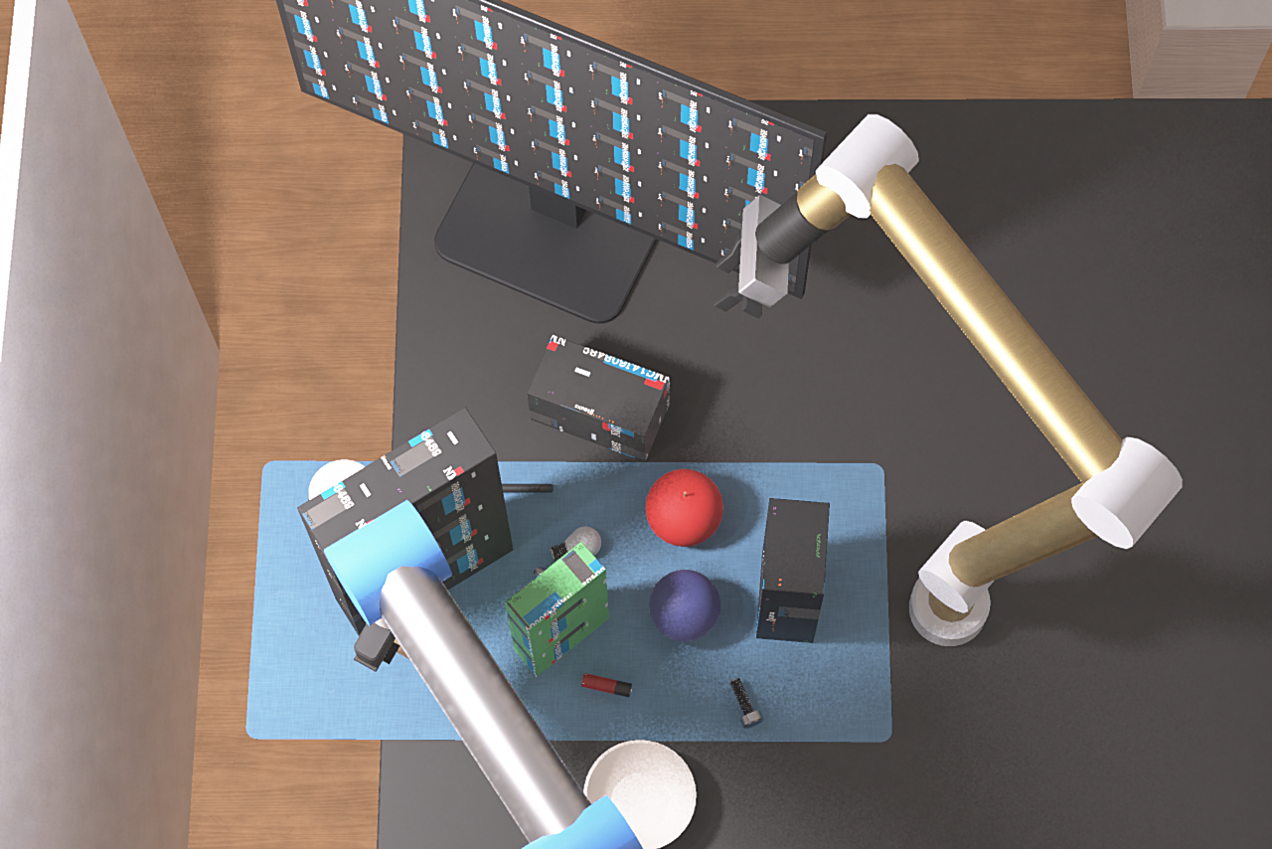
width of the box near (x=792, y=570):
0.06 m
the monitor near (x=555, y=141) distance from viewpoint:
2.48 m
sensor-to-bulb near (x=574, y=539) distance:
2.53 m
